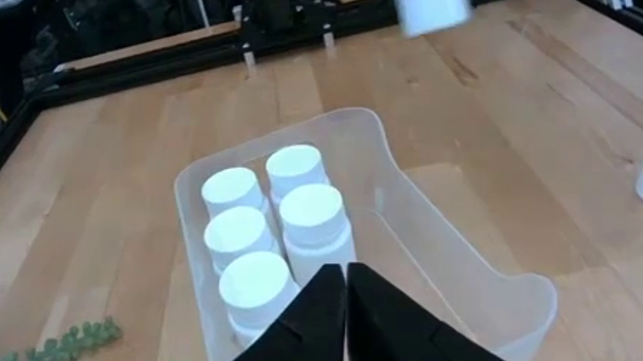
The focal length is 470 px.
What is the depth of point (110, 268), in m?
0.367
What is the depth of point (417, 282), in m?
0.295
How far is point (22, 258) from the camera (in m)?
0.402
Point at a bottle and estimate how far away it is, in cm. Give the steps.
Pixel: (318, 241)
Endpoints: (284, 241), (348, 222)
Size in pixels = √((348 − 284)² + (241 − 222)²) = 67 px
Actual size ≈ 3.8 cm
Depth = focal length × actual size ÷ size in pixels = 470 × 3.8 ÷ 67 = 26.7 cm
